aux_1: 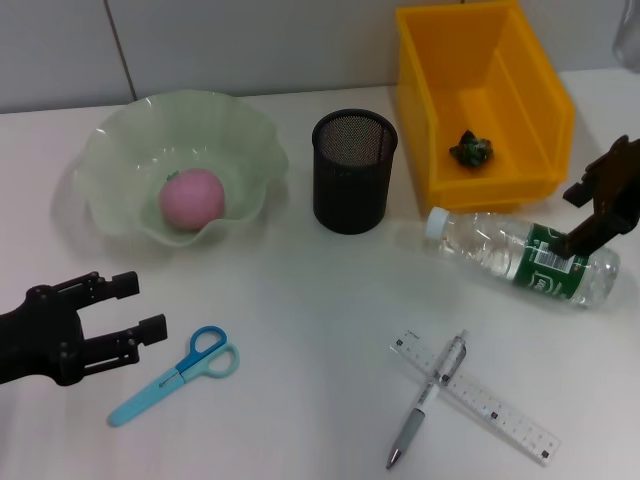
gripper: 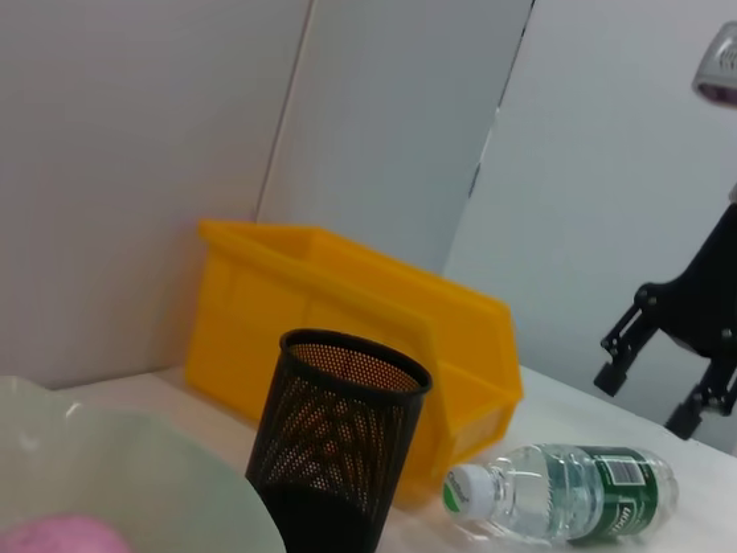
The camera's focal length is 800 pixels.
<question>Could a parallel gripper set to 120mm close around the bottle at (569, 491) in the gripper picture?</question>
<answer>yes</answer>
